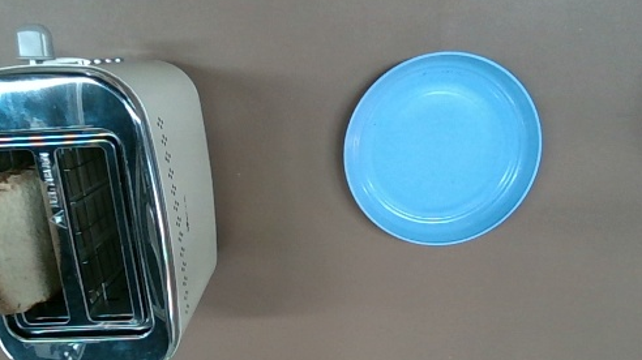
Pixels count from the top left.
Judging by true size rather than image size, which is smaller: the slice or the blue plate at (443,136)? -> slice
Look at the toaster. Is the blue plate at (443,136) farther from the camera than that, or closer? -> farther
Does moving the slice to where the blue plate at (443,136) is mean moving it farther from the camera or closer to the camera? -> farther
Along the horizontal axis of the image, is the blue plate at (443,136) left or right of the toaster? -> right
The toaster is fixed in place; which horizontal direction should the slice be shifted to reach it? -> right
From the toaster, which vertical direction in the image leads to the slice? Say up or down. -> down
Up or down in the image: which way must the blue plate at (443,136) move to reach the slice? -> down
